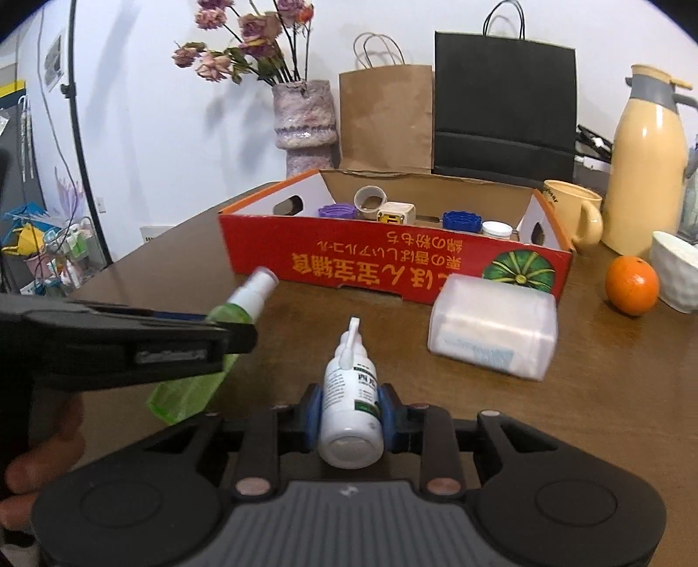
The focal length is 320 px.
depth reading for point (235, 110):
0.72 meters.
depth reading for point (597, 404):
0.17 meters.
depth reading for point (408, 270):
0.26 meters.
